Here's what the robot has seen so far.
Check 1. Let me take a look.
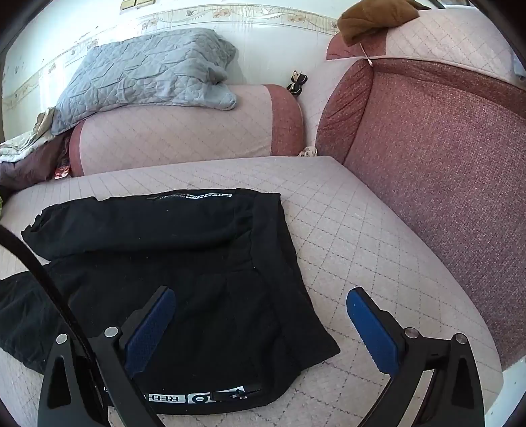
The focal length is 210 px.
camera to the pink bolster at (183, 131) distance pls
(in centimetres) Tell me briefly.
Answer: It's roughly 50.6 centimetres from the lens.
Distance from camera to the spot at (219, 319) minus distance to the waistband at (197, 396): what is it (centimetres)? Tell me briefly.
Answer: Roughly 6.2 centimetres.
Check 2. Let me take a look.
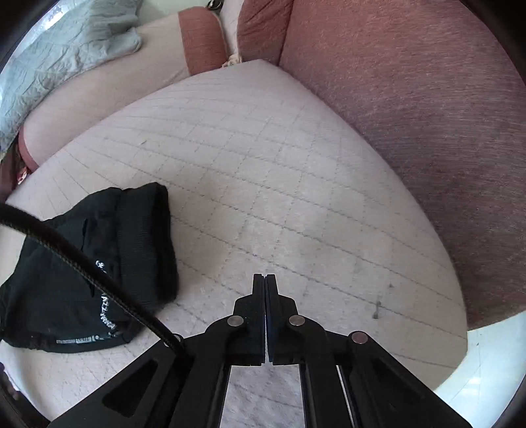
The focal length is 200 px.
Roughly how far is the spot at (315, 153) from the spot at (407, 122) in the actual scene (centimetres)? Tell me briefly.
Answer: About 14.5 centimetres apart.
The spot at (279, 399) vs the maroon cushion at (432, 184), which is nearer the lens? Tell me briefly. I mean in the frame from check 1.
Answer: The nearer one is the spot at (279, 399).
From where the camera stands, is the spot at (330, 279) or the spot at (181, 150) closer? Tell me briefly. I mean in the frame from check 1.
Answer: The spot at (330, 279), it seems.
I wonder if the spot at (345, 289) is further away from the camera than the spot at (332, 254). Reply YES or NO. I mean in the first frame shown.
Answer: NO.
